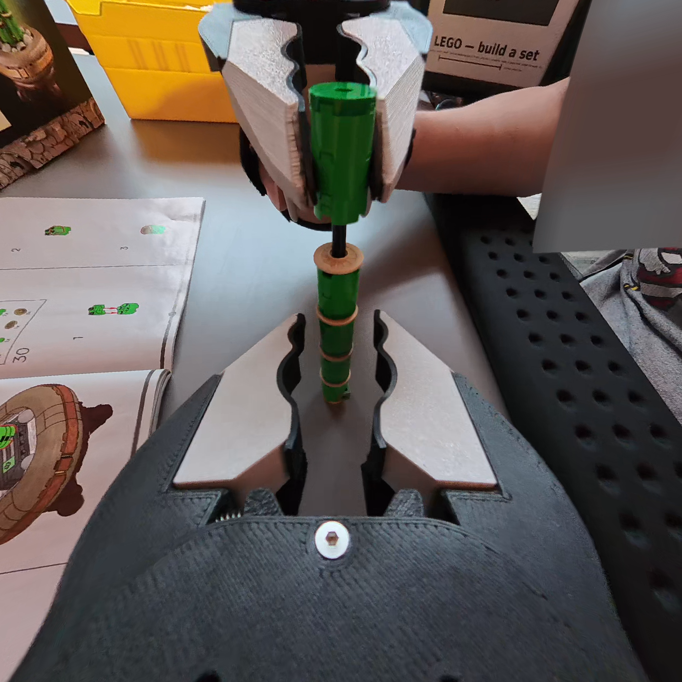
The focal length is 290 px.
Q: Report the point-to-point distance between the surface at (657, 419) and the surface at (172, 467). (in m)
A: 0.250
Q: Let me know how far beyond the surface at (657, 374) the surface at (30, 114) sits along the viewing direction. (in m)
A: 0.073
Q: What is the depth value of the surface at (657, 419) (m)?
A: 0.170
Q: Say which is more distant from the camera: the surface at (172, 467) or the surface at (224, 172).
A: surface at (224, 172)
Q: The surface at (458, 475) and the surface at (624, 574): which one is nearer to the camera?
A: surface at (458, 475)
Q: Between the surface at (657, 374) and the surface at (224, 172), what's the distance (m)?
A: 0.427
